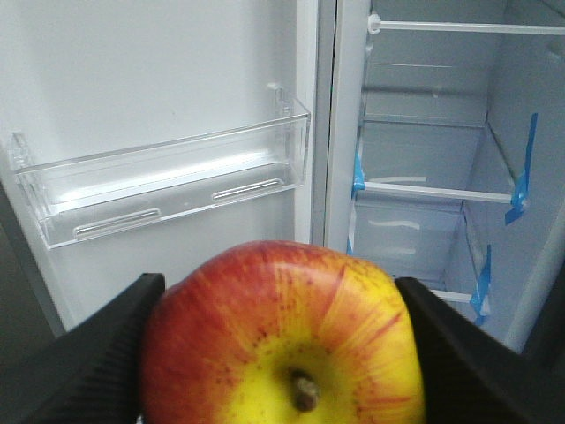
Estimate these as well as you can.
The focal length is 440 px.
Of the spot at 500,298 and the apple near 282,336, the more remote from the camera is the spot at 500,298.
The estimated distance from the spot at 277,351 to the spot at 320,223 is 56cm.
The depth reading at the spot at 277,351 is 9cm.
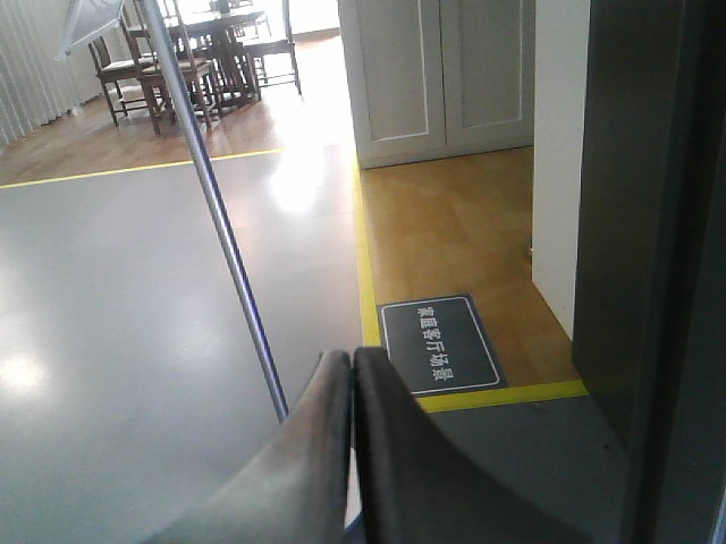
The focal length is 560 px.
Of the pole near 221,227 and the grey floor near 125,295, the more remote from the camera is the grey floor.
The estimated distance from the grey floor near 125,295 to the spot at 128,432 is 79cm.
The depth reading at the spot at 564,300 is 154cm.
